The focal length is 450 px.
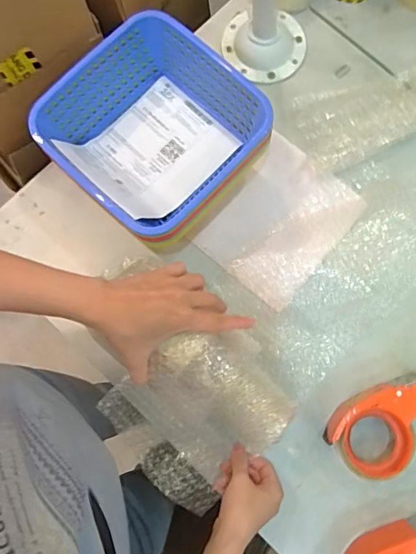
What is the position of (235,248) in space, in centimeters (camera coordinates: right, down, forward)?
(4.0, -3.8, 61.4)

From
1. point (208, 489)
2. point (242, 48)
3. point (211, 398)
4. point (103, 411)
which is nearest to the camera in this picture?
point (211, 398)

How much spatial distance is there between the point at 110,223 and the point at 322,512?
483 millimetres

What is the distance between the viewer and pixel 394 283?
572 millimetres

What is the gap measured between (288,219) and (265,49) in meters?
0.255

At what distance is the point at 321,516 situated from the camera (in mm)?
544

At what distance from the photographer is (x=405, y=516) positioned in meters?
0.532

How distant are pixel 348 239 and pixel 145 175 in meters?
0.281

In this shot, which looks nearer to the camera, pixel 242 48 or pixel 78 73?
pixel 78 73

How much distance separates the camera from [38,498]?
1.112ft

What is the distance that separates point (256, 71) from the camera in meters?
0.669

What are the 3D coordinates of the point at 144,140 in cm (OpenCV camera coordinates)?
(-8.2, -18.1, 61.3)

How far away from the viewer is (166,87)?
628 mm

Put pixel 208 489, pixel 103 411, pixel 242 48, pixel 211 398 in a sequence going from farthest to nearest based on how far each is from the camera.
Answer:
1. pixel 242 48
2. pixel 103 411
3. pixel 208 489
4. pixel 211 398

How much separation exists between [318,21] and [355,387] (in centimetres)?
54.9

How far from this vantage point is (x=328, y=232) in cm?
60.0

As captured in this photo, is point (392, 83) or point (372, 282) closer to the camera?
point (372, 282)

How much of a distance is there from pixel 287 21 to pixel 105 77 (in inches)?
11.72

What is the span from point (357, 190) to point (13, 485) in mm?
535

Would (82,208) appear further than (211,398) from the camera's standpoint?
Yes

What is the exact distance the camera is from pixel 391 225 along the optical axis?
1.924ft

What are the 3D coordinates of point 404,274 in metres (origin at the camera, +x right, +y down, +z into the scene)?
(0.260, -0.003, 0.572)

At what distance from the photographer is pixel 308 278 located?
58.9 centimetres
